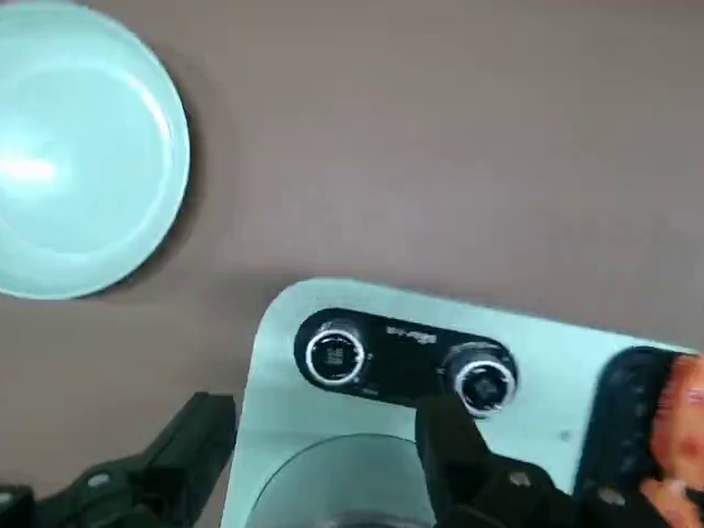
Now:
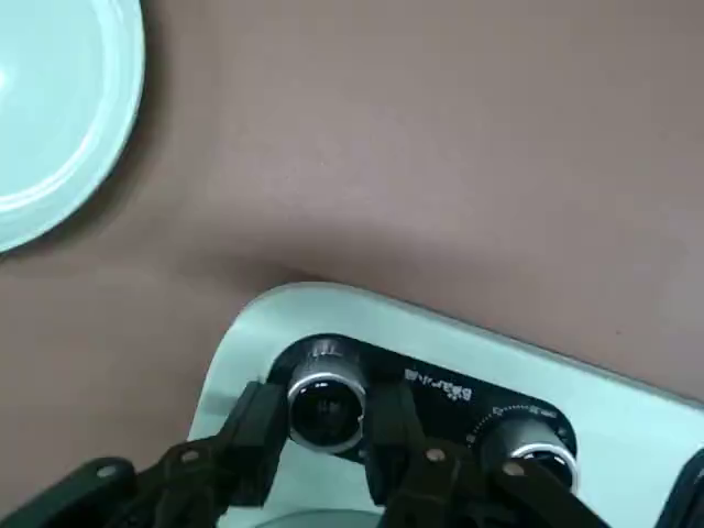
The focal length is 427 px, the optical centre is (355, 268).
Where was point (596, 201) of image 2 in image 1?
[523, 194]
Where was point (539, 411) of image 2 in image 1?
[486, 346]
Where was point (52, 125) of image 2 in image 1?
[131, 195]
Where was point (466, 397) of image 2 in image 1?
[433, 341]
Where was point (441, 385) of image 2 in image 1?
[413, 334]
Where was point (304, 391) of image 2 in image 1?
[318, 343]
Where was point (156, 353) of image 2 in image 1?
[215, 347]
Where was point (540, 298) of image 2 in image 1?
[493, 272]
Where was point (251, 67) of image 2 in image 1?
[260, 136]
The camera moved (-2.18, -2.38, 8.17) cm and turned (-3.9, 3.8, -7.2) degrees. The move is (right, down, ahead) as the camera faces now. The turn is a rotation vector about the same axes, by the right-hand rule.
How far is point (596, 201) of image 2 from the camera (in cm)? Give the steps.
Match in image 1: (523, 194)
Lens distortion: small
Corrected for the turn = (523, 194) rotated by (3.9, -3.8, 7.2) degrees = (503, 186)
Parallax in x = 503 - 596 = -93 px
Pixels from centre = 503 - 355 = 148 px
Depth = (focal length * move right - pixels from centre * move ahead) / parallax = (427 * (-2.18) - 148 * 8.17) / (-93) = (-930.86 - 1209.16) / (-93) = -2140.02 / (-93) = 23.0 cm
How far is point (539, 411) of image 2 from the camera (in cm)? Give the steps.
Match in image 1: (486, 346)
Lens distortion: small
Corrected for the turn = (486, 346) rotated by (3.9, -3.8, 7.2) degrees = (446, 329)
Parallax in x = 446 - 539 = -93 px
Pixels from centre = 446 - 355 = 91 px
Depth = (focal length * move right - pixels from centre * move ahead) / parallax = (427 * (-2.18) - 91 * 8.17) / (-93) = (-930.86 - 743.47) / (-93) = -1674.33 / (-93) = 18.0 cm
